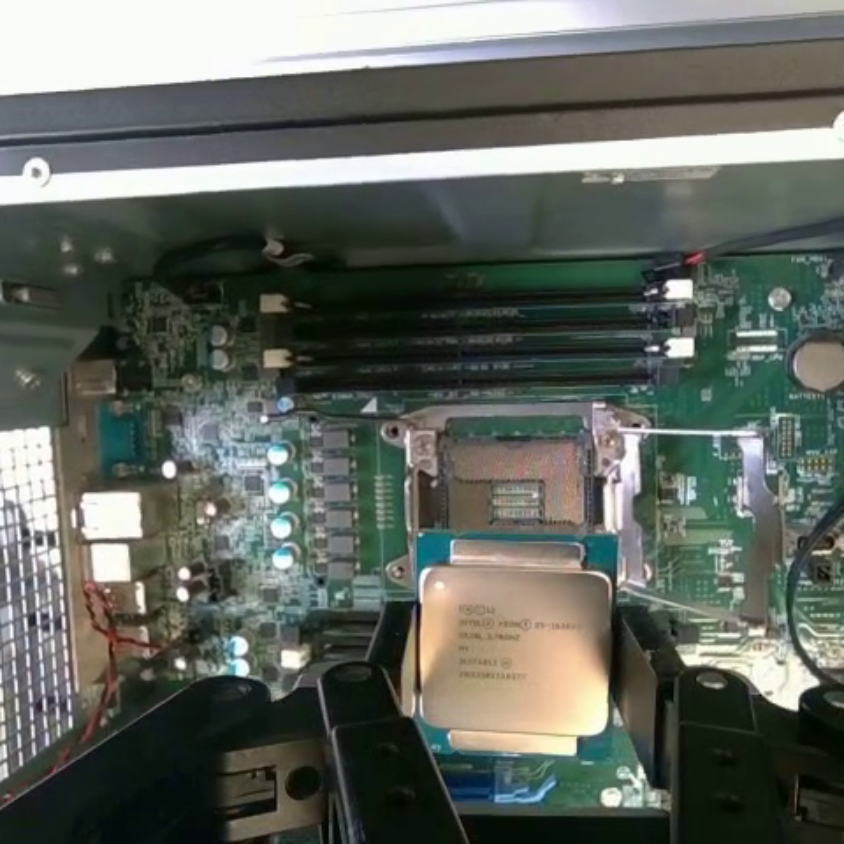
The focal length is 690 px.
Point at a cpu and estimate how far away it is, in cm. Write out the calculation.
Pixel: (512, 651)
Edge pixels: (504, 752), (513, 541)
Apparent size = √((513 − 504)² + (752 − 541)²) = 211 px
Physical size ≈ 4.3 cm
Depth = focal length × physical size / apparent size = 690 × 4.3 / 211 = 14.1 cm
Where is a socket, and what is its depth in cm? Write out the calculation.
Pixel: (512, 484)
Edge pixels: (405, 489), (635, 494)
Apparent size = √((635 − 405)² + (494 − 489)²) = 230 px
Physical size ≈ 8.8 cm
Depth = focal length × physical size / apparent size = 690 × 8.8 / 230 = 26.4 cm
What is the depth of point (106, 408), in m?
0.28
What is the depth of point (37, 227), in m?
0.20
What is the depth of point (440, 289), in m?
0.27
